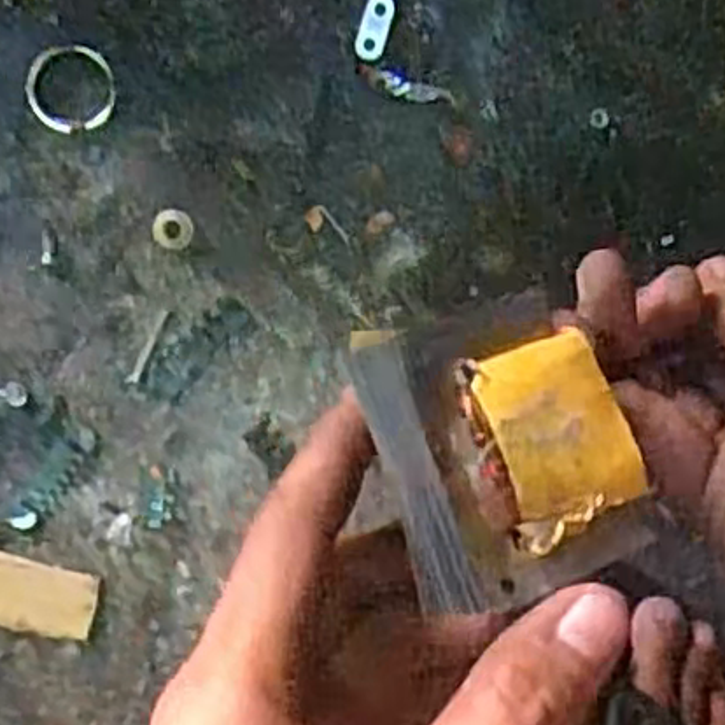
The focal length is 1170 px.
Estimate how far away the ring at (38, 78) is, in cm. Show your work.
Edges: (24, 89), (116, 89)
True size ≈ 3.4 cm
Size in pixels = 116 − 24 = 92 px
Depth = focal length × true size ÷ size in pixels = 1170 × 3.4 ÷ 92 = 43.2 cm
